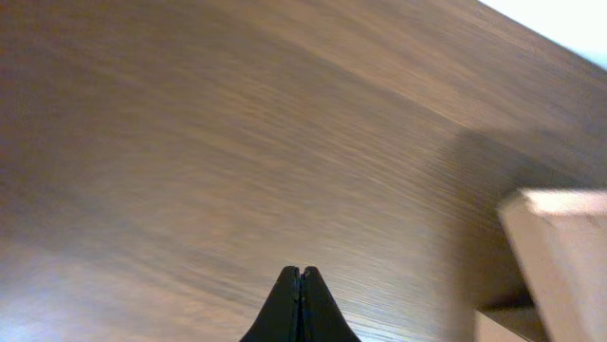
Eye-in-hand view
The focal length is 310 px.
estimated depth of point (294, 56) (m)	0.32
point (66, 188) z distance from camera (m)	0.28
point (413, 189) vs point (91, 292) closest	point (91, 292)
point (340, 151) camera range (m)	0.33
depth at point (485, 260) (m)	0.36
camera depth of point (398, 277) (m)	0.34
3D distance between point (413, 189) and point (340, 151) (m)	0.09
